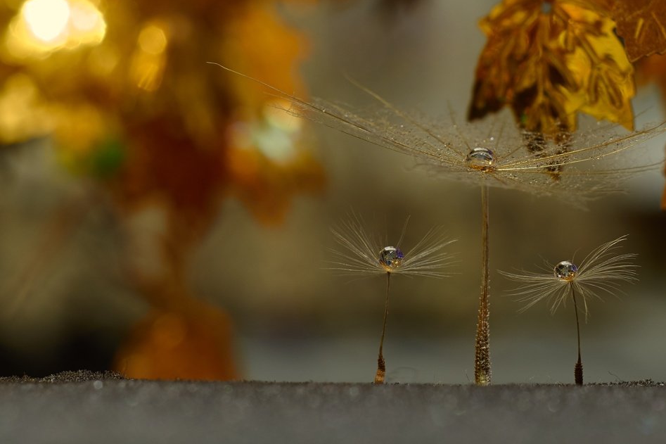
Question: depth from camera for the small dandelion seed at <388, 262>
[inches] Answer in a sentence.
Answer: The small dandelion seed at <388, 262> lies at roughly 3.5 in from the camera.

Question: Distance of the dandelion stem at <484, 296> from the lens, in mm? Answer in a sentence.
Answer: Measured from the camera, the dandelion stem at <484, 296> is 86 mm away.

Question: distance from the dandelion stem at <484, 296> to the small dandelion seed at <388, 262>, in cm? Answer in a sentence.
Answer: The straight-line distance between the dandelion stem at <484, 296> and the small dandelion seed at <388, 262> is 0.9 cm.

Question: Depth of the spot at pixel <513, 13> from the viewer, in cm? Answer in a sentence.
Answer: From the viewpoint of this photo, the spot at pixel <513, 13> is 10.0 cm away.

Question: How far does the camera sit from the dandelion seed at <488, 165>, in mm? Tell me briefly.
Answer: The dandelion seed at <488, 165> sits 86 mm from the camera.

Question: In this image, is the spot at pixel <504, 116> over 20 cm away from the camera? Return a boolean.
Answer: false

